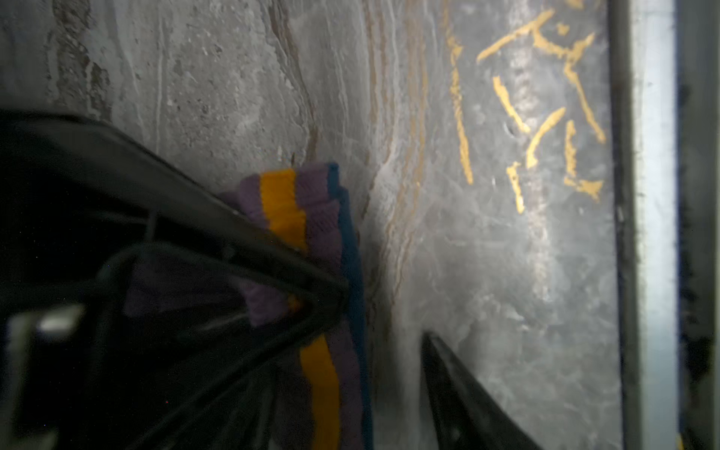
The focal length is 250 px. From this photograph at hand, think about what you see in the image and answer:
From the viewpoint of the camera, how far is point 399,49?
81 mm

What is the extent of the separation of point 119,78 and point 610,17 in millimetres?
181

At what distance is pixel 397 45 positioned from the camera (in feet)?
0.265

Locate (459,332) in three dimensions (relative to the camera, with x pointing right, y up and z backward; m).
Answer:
(0.038, -0.041, -0.091)

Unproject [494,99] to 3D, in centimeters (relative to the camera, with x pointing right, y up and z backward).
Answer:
(4.3, 3.1, -7.6)

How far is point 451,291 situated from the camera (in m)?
0.090

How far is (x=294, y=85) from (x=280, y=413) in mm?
108

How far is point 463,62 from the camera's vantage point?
7.7 cm

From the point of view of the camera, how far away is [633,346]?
0.254 ft

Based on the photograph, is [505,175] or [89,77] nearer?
[505,175]

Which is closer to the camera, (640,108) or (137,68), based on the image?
(640,108)

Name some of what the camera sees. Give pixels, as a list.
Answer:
- purple sock [323, 233]

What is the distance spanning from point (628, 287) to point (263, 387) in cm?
11.3

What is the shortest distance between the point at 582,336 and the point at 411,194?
6.9 cm

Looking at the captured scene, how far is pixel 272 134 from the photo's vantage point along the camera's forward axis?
98 mm

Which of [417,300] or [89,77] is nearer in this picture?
[417,300]

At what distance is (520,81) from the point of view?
7.4 centimetres

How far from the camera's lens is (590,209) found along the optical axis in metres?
0.075
